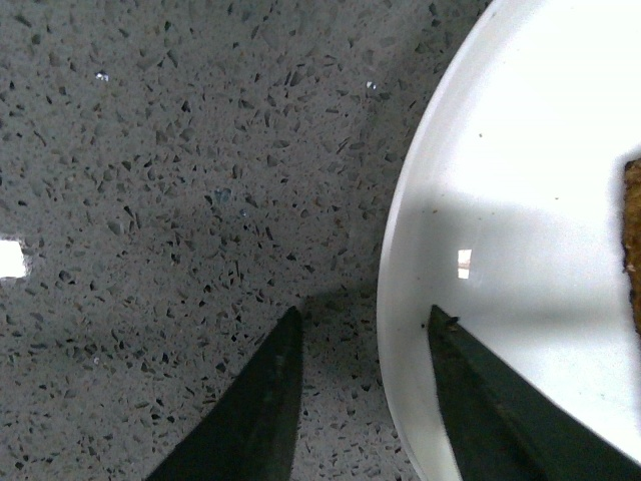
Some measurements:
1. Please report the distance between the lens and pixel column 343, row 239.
97 mm
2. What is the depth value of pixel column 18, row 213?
90 mm
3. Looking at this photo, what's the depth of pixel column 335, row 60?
88 mm
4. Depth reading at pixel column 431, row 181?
91 mm
